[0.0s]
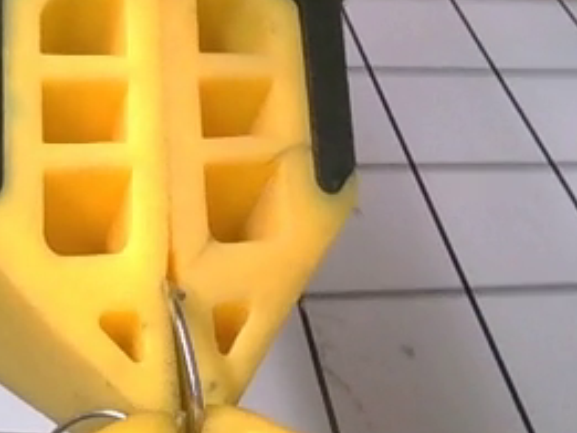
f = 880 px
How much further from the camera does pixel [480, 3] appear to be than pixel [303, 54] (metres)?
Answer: 0.624
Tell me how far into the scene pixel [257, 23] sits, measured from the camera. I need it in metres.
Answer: 0.114
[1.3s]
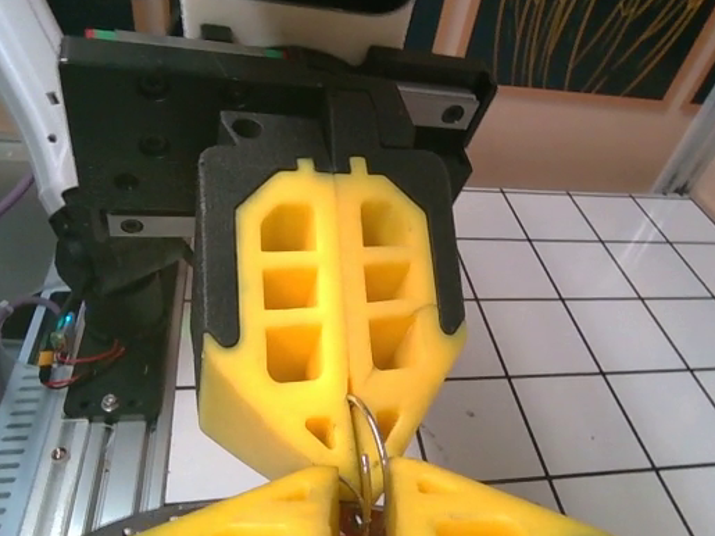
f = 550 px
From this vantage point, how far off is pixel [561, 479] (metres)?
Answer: 0.440
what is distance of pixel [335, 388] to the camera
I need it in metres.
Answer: 0.097
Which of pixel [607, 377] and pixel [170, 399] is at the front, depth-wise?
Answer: pixel [170, 399]
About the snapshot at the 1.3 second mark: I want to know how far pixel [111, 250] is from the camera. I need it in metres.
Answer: 0.374
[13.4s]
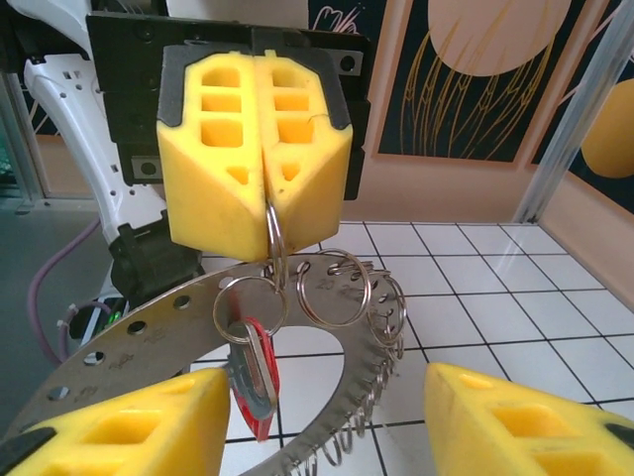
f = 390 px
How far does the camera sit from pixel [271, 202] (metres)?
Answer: 0.089
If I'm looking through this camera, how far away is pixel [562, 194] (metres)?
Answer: 0.839
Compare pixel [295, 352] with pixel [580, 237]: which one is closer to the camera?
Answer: pixel [295, 352]
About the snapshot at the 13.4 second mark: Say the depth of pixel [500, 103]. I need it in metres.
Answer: 0.750
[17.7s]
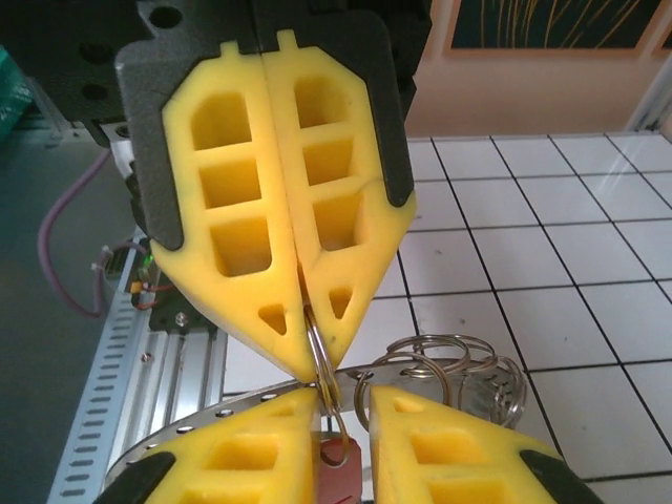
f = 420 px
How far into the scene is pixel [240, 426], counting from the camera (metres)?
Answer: 0.072
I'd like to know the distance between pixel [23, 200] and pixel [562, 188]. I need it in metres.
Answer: 0.752
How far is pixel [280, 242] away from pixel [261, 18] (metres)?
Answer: 0.043
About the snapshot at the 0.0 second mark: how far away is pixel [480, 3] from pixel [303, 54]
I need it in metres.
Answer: 0.662
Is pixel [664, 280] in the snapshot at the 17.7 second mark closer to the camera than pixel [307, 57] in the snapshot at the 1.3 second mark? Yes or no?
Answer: no
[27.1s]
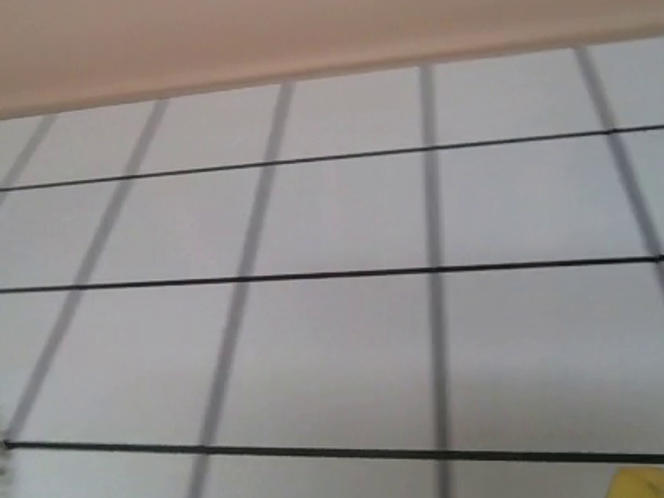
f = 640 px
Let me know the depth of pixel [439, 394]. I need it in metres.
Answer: 0.274
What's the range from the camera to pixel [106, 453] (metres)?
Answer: 0.275
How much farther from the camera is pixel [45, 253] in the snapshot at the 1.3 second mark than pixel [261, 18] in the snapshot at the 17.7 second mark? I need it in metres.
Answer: 0.458
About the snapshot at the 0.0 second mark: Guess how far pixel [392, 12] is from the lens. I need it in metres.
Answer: 0.702
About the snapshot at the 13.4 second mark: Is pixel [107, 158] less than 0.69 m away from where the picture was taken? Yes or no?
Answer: yes
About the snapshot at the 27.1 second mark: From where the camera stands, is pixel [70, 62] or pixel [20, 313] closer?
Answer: pixel [20, 313]
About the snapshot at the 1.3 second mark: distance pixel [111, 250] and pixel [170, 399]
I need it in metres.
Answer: 0.137
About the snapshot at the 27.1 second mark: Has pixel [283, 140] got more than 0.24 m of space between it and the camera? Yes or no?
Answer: yes
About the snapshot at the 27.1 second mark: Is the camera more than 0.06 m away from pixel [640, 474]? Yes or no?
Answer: yes
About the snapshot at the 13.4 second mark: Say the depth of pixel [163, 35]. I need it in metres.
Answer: 0.127
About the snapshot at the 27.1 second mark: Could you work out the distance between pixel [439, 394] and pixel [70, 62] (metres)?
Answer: 0.423
